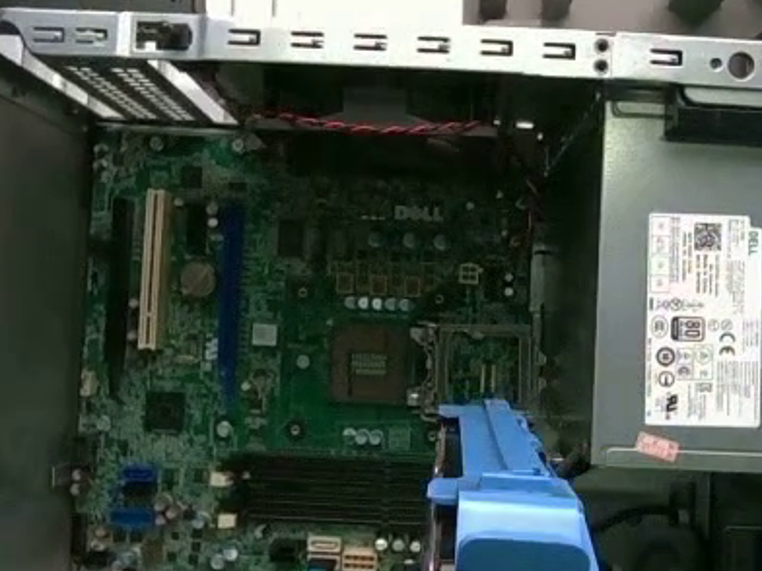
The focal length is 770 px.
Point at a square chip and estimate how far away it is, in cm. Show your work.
Location: (366, 350)
Edges: (367, 403), (371, 325)
Size in the image = sqrt((371 - 367)^2 + (403 - 325)^2) = 78 px
Physical size ≈ 4.2 cm
Depth = focal length * physical size / size in the image = 770 * 4.2 / 78 = 41.5 cm
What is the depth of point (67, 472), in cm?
40.8
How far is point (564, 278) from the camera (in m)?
0.353
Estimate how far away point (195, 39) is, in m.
0.266
